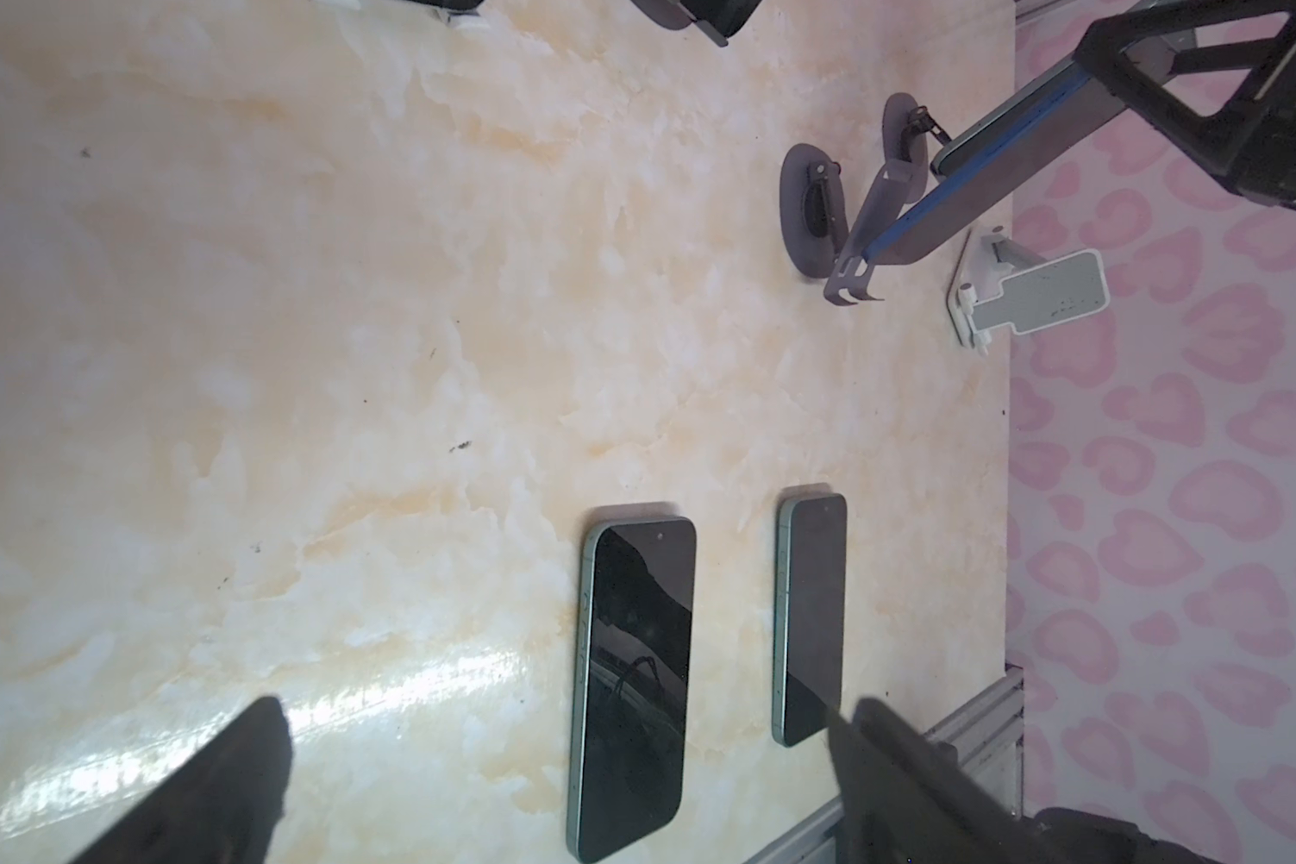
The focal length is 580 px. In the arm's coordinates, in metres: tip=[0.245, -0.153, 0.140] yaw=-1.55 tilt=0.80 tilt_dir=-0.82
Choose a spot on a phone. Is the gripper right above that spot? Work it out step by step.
Phone: pixel (638, 554)
Where the gripper would land: (316, 570)
Gap right in the image: about 0.146 m
Gap up in the image: about -0.013 m, after correcting for the viewing angle (in raw pixels, the point is above the landing spot)
Image right, in the arm's axes = (cos(yaw), sin(yaw)) = (cos(-1.55), sin(-1.55)) = (0.021, -1.000)
Image up, in the arm's axes = (-sin(yaw), cos(yaw)) = (1.000, 0.021)
Move = gap right * image right + gap up * image up = 0.146 * (0.021, -1.000) + (-0.013) * (1.000, 0.021) = (-0.010, -0.146) m
Goal = tip + move = (0.245, -0.153) + (-0.010, -0.146) = (0.235, -0.299) m
Distance to move = sqrt((-0.010)^2 + (-0.146)^2) = 0.146 m
Lined up (within 0.02 m)? 0.146 >= 0.02, so no
